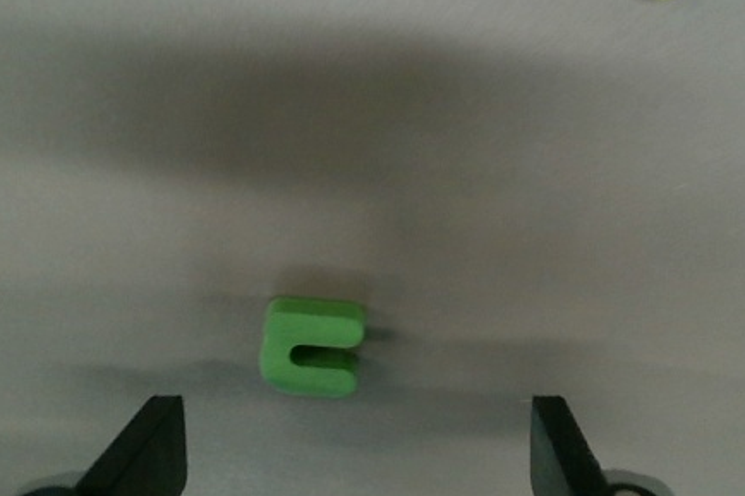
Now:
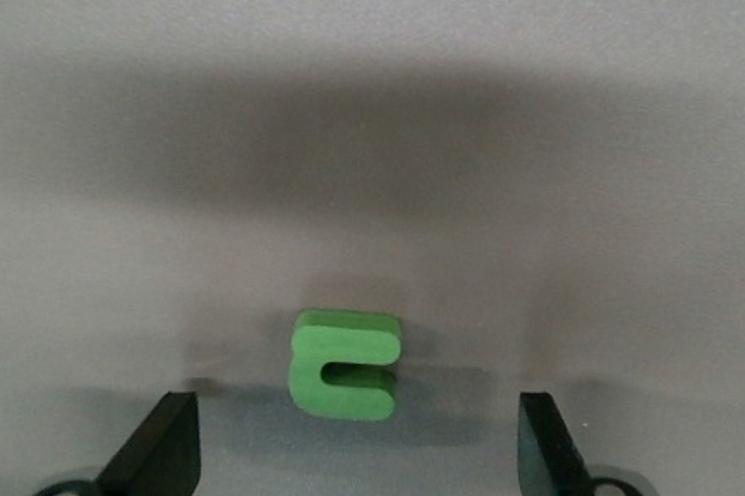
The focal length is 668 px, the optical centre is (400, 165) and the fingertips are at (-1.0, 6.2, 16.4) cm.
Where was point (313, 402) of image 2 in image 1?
[282, 381]
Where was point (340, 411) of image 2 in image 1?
[307, 389]
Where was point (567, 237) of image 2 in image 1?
[520, 217]
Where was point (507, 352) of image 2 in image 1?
[465, 326]
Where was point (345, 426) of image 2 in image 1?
[311, 402]
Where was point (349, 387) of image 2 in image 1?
[315, 367]
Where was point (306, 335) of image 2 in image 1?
[277, 321]
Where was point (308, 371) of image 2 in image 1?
[278, 353]
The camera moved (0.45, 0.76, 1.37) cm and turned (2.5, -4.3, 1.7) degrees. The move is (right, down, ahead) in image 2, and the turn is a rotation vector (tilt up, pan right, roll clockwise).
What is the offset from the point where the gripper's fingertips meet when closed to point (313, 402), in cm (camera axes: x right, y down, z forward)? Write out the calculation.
Match in image 1: (282, 381)
Lens distortion: small
With the camera's turn undone = (282, 381) rotated by (-2.5, 4.3, -1.7) degrees = (339, 414)
Shift in x = 339 − 313 = 26 px
Pixels from centre = 339 − 400 = -61 px
Depth = (focal length × move right − pixels from centre × move ahead) / shift = (668 × 0.45 − (-61) × 1.37) / 26 = (300.6 − (-83.57)) / 26 = 384.17 / 26 = 14.8 cm
Right of the camera = (x − centre x) × depth / focal length = (313 − 400) × 14.8 / 668 = -1.9 cm
Down from the camera = (y − centre y) × depth / focal length = (402 − 165) × 14.8 / 668 = 5.3 cm
Offset = (right, down, depth) − fingertips = (-1.9, 5.3, 14.8) − (-1.0, 6.2, 16.4) = (-0.9, -0.9, -1.6) cm
Would the fingertips close on that exact spot? maybe
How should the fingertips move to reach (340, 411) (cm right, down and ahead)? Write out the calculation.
Match in image 1: (307, 389)
Lens distortion: small
With the camera's turn undone = (307, 389) rotated by (-2.5, 4.3, -1.7) degrees = (364, 422)
Shift in x = 364 − 340 = 24 px
Pixels from centre = 364 − 400 = -36 px
Depth = (focal length × move right − pixels from centre × move ahead) / shift = (668 × 0.45 − (-36) × 1.37) / 24 = (300.6 − (-49.32)) / 24 = 349.92 / 24 = 14.6 cm
Right of the camera = (x − centre x) × depth / focal length = (340 − 400) × 14.6 / 668 = -1.3 cm
Down from the camera = (y − centre y) × depth / focal length = (411 − 165) × 14.6 / 668 = 5.4 cm
Offset = (right, down, depth) − fingertips = (-1.3, 5.4, 14.6) − (-1.0, 6.2, 16.4) = (-0.3, -0.8, -1.8) cm
Would the fingertips close on that exact spot? yes
